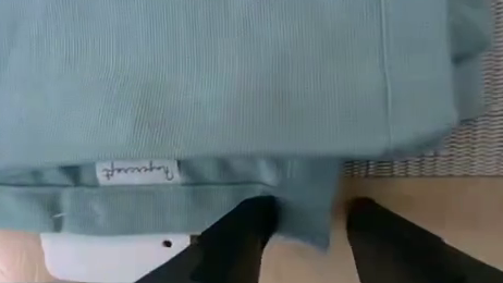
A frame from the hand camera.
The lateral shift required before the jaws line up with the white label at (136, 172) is 5.1 centimeters to the left.
